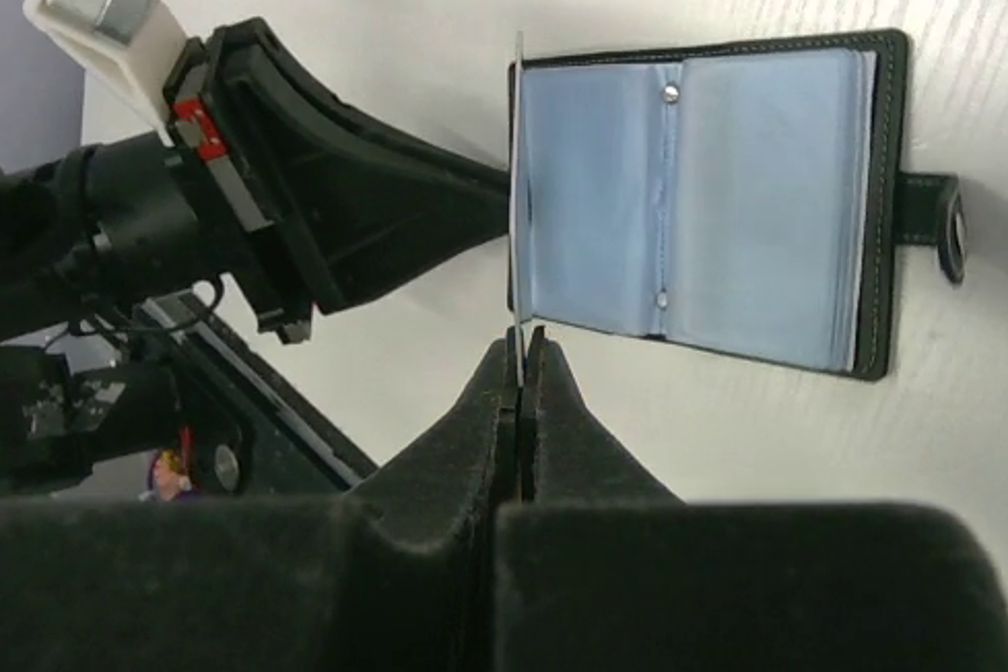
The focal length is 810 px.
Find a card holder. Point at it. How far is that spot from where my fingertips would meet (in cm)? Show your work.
Where the fingertips would meet: pixel (528, 357), depth ≈ 14.9 cm
Card holder: pixel (714, 198), depth ≈ 26.7 cm
Forward = object depth - fingertip depth = 26.7 - 14.9 = 11.8 cm
Right of the fingertips ≈ 5.6 cm
Down from the fingertips ≈ -3.6 cm
Total distance = √(forward² + right² + down²) = √(11.8² + 5.6² + (-3.6)²) = 13.5 cm
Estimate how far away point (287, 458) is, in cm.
48.1
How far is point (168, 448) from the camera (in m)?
0.566
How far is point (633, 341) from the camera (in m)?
0.302
